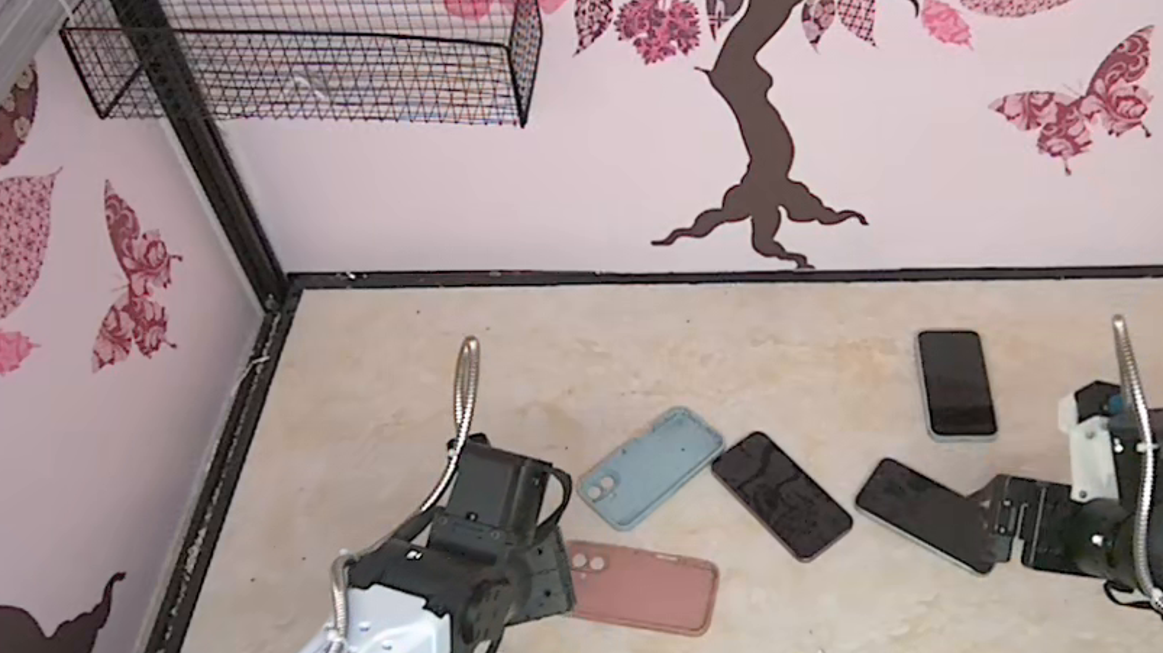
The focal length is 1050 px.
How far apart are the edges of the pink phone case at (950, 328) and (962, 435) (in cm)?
13.7
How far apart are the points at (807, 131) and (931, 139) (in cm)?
14.1
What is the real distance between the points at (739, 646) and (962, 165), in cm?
59.7
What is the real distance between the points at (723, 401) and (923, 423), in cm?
21.1
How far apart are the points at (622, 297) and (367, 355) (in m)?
0.293
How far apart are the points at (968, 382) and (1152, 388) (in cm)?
20.1
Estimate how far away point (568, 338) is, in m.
1.186
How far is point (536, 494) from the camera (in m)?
0.712
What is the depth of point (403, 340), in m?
1.182
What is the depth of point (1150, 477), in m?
0.667
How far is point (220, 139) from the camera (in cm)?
110.3
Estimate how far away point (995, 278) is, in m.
1.227
